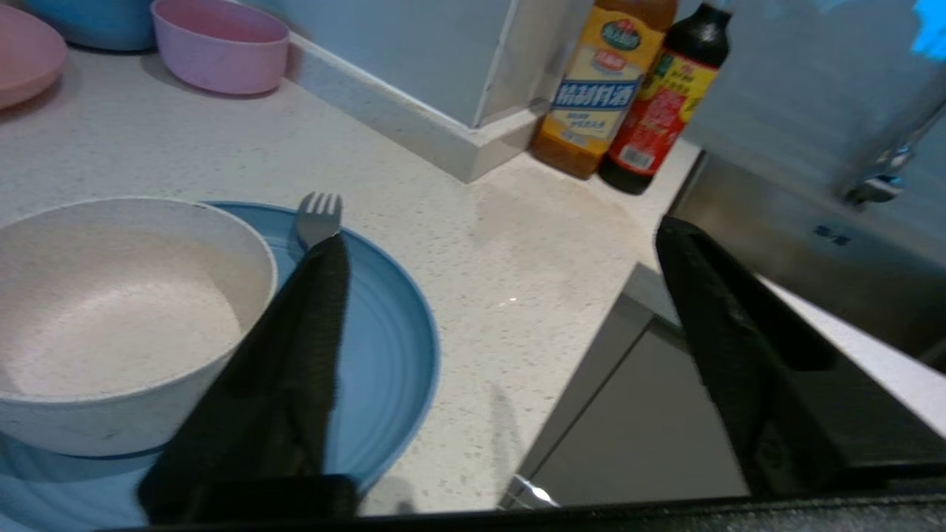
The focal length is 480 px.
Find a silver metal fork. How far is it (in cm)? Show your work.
Location: (318, 219)
Opposite edges: (294, 220), (341, 223)
Apparent size = sqrt((341 - 294)^2 + (223 - 220)^2) = 47 px
True size: about 2.8 cm
Depth = focal length * true size / apparent size = 480 * 2.8 / 47 = 28.6 cm
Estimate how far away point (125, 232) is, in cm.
23.6
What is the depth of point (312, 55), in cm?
46.4
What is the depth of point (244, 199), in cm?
33.8
